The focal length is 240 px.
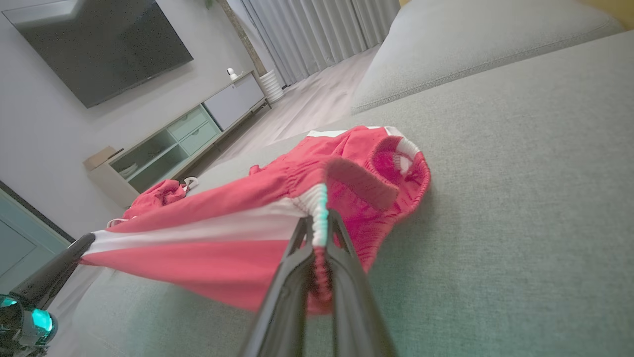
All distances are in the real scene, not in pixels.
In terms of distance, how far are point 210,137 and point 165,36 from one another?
3.645 feet

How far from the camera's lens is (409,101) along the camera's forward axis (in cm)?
37.9

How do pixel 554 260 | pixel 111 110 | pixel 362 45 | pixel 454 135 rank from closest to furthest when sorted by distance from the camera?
pixel 554 260 → pixel 454 135 → pixel 111 110 → pixel 362 45

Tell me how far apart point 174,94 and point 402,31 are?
232.4 centimetres

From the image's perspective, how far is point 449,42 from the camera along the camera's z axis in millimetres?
574

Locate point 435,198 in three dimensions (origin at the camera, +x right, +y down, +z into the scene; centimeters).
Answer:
(9.7, 0.0, 20.2)

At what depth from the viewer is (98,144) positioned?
187.4cm

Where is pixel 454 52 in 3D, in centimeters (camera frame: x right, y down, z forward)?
(30.3, -32.2, 53.0)

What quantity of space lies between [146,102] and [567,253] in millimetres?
2842

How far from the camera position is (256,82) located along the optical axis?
9.846 feet

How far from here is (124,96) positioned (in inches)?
81.28

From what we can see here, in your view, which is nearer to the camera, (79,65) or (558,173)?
(558,173)

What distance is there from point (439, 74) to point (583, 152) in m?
0.432

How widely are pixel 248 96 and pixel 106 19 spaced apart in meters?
1.360

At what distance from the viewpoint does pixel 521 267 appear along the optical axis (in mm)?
140

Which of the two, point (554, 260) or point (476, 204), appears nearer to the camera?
point (554, 260)

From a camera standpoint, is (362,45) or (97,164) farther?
(362,45)

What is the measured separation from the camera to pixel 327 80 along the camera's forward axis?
2.927 m

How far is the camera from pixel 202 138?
2.280m

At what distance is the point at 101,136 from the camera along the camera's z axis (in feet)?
6.218

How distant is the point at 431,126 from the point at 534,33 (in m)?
0.401

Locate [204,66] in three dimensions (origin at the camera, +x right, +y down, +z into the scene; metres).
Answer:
(-1.301, -1.516, 2.780)

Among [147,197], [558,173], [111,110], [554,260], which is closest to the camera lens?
[554,260]
